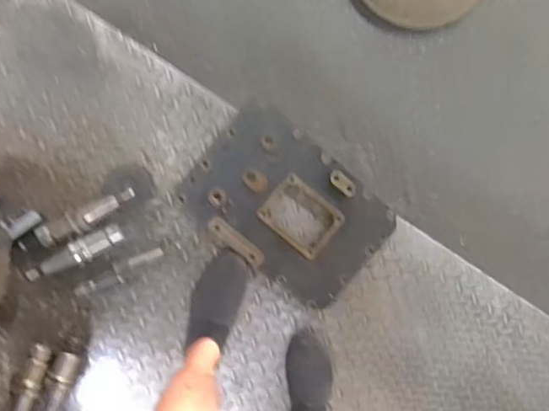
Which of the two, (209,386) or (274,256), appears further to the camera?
(274,256)

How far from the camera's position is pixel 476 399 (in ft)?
3.502

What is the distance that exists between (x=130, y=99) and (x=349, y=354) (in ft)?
2.202

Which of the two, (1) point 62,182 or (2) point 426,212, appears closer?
(1) point 62,182

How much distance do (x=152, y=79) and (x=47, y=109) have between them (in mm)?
208

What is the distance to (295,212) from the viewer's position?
1.014m

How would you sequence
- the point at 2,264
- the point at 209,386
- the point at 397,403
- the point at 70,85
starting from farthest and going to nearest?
the point at 397,403
the point at 70,85
the point at 209,386
the point at 2,264

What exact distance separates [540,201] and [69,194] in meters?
1.190

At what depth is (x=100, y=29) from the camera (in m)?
0.949

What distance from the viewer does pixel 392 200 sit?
1.357 metres

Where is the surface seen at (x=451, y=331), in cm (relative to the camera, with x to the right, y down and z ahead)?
(36.6, 26.0, 104.6)

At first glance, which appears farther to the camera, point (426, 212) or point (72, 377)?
point (426, 212)

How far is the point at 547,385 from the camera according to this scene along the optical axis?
1069mm

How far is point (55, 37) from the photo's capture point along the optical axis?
3.118ft

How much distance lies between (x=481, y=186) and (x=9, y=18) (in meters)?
1.165

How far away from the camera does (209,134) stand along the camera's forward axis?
99.3cm

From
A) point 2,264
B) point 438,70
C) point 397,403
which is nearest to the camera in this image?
point 2,264

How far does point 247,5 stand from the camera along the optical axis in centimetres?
126.0

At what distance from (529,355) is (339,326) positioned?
1.341 feet

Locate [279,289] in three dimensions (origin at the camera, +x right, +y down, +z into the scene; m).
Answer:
(0.010, 0.170, 1.033)

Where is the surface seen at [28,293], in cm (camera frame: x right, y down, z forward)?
(-47.6, 17.1, 100.0)

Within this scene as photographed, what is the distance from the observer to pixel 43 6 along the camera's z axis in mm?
939

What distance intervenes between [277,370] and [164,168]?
46.6cm
